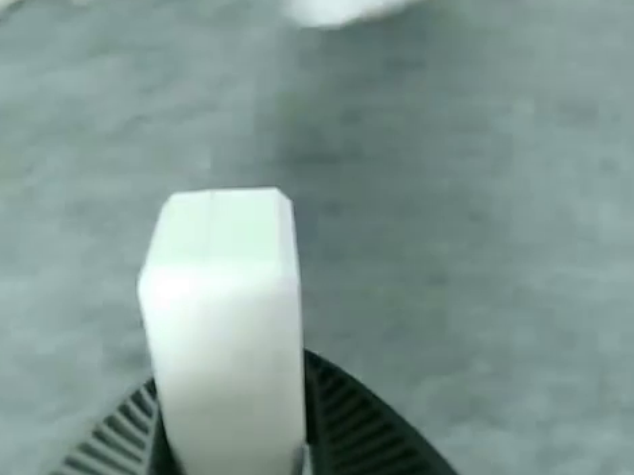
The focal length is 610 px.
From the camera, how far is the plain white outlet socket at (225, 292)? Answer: 0.088 m
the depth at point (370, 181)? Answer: 0.200 m
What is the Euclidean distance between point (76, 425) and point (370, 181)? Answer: 0.119 m
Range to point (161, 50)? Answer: 0.186 m
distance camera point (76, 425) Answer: 0.178 m
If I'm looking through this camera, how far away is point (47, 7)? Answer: 0.178 m
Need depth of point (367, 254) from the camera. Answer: 0.200 m
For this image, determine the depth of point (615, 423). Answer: 0.219 m
